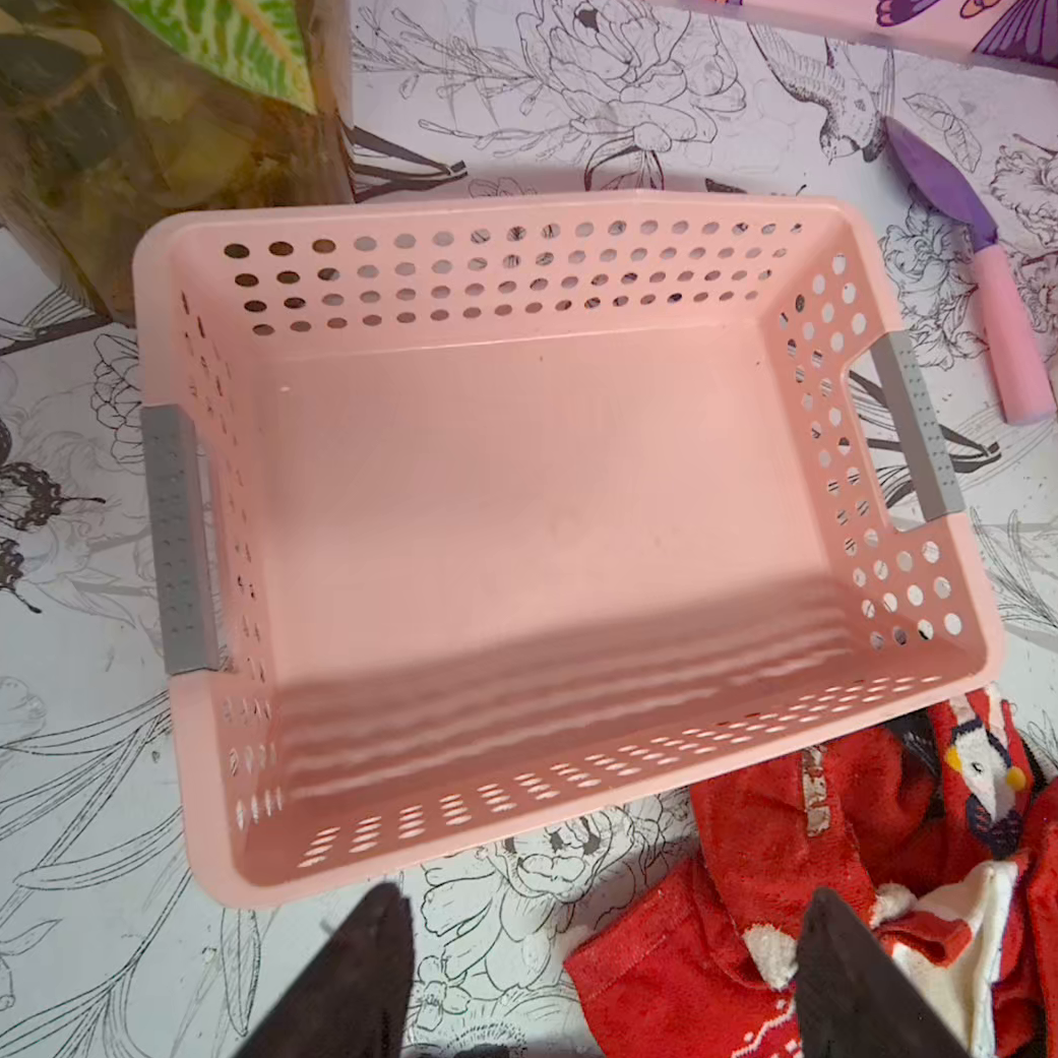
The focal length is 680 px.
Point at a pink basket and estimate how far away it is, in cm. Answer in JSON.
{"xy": [543, 577], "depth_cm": 31.3}
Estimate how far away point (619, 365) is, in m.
0.348
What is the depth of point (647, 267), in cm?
31.7
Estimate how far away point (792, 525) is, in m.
0.353
